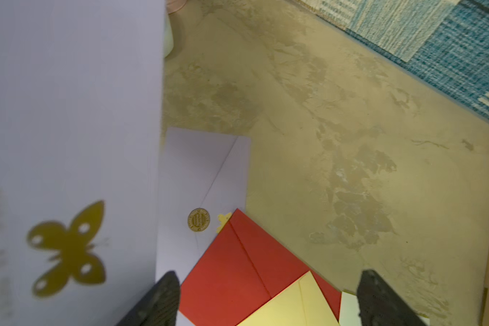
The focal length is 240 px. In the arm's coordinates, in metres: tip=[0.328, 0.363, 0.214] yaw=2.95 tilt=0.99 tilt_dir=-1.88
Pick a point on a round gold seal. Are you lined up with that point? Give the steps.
Round gold seal: pixel (198, 219)
Spot straight below the gripper: (239, 297)
Offset right in the image ≈ -0.053 m
Offset up in the image ≈ 0.073 m
Image right, in the arm's axes = (cos(yaw), sin(yaw)) = (cos(2.95), sin(2.95)) = (-0.982, 0.190)
Image up, in the arm's axes = (-sin(yaw), cos(yaw)) = (-0.190, -0.982)
Move = offset right × image right + offset up × image up = -0.053 × (-0.982, 0.190) + 0.073 × (-0.190, -0.982) = (0.038, -0.082) m
New position = tip + move = (0.328, 0.363) + (0.038, -0.082) = (0.366, 0.281) m
Length of the move = √(0.038² + (-0.082)²) = 0.090 m
Lined up (within 0.02 m)? 0.090 ≥ 0.02, so no
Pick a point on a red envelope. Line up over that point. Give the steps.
Red envelope: pixel (246, 267)
Spot straight below the gripper: (239, 297)
Offset right in the image ≈ 0.007 m
Offset up in the image ≈ 0.028 m
Image right, in the arm's axes = (cos(yaw), sin(yaw)) = (cos(2.95), sin(2.95)) = (-0.982, 0.190)
Image up, in the arm's axes = (-sin(yaw), cos(yaw)) = (-0.190, -0.982)
Move = offset right × image right + offset up × image up = 0.007 × (-0.982, 0.190) + 0.028 × (-0.190, -0.982) = (-0.012, -0.026) m
New position = tip + move = (0.328, 0.363) + (-0.012, -0.026) = (0.316, 0.337) m
Length of the move = √((-0.012)² + (-0.026)²) = 0.029 m
Lined up before moving (within 0.02 m)? 0.029 ≥ 0.02, so no
